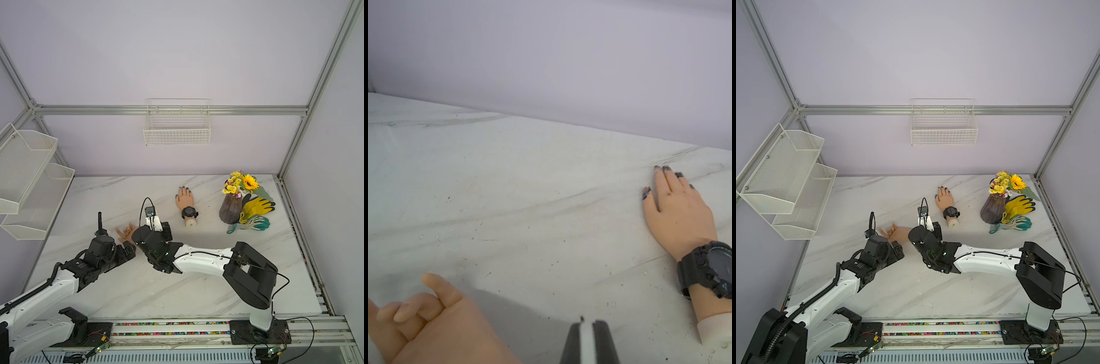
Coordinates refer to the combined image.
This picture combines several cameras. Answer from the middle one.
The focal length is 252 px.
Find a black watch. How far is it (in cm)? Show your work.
Location: (717, 271)
Endpoints: (714, 294), (718, 241)
Span in pixels = √((718 - 714)² + (294 - 241)²) = 53 px
Actual span ≈ 5.0 cm
Depth = focal length · actual span / span in pixels = 252 · 5.0 / 53 = 23.8 cm
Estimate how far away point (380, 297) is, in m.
0.255
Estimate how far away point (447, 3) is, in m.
0.424
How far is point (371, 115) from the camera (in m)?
0.467
